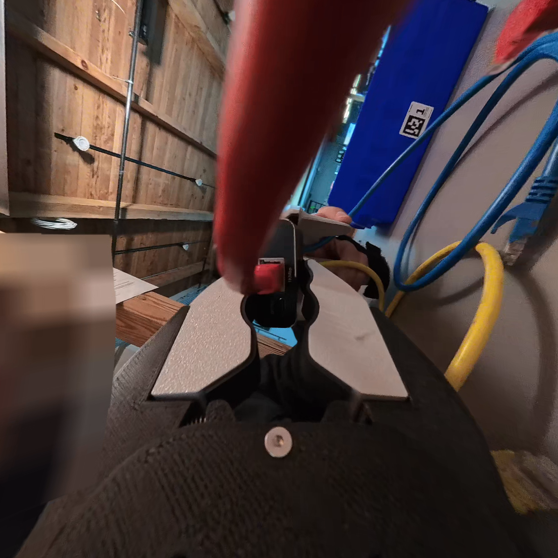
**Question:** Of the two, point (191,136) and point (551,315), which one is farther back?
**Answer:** Point (191,136).

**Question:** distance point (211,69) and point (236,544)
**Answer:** 5.299 m.

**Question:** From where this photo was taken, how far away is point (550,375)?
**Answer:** 0.084 m.

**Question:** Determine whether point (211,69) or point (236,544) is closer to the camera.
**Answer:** Point (236,544).

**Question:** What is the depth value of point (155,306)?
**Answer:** 0.991 m.

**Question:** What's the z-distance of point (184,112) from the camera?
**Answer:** 3.650 m.

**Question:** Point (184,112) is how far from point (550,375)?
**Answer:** 4.706 m.

